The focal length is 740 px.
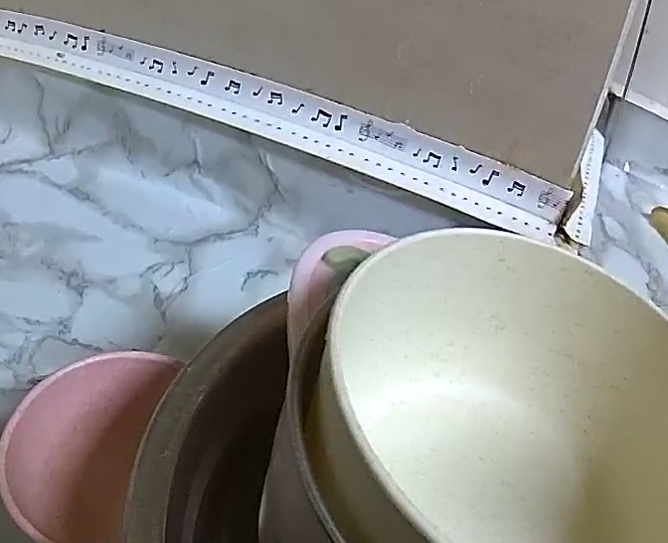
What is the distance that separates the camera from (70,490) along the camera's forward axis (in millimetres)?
200

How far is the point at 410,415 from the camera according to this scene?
198mm

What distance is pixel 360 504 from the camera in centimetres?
12.9

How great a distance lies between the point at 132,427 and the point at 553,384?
12.9 cm

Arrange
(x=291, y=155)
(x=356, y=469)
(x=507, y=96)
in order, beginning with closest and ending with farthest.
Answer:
1. (x=356, y=469)
2. (x=507, y=96)
3. (x=291, y=155)

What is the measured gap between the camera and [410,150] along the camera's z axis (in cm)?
36.9

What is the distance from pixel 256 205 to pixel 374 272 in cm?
23.3

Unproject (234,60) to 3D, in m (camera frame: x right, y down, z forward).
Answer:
(-0.048, -0.111, 0.379)

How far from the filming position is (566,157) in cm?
34.0

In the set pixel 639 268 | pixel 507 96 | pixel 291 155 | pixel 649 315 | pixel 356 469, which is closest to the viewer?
pixel 356 469

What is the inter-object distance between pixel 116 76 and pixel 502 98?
207 millimetres

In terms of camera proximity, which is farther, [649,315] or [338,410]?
[649,315]

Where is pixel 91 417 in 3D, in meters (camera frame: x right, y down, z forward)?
(-0.074, 0.044, 0.217)

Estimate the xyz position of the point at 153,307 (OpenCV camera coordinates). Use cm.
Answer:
(-8.4, 1.7, 34.0)

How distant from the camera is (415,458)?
0.191m

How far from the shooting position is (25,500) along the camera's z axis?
0.613ft

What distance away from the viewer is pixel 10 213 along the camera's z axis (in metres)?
0.375

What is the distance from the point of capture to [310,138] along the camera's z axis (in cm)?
37.2

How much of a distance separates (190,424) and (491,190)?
0.241 meters

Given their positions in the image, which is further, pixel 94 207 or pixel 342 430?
pixel 94 207

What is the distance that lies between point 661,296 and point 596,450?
0.280 metres

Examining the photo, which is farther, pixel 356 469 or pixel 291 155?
pixel 291 155

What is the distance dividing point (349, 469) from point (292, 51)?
274 millimetres
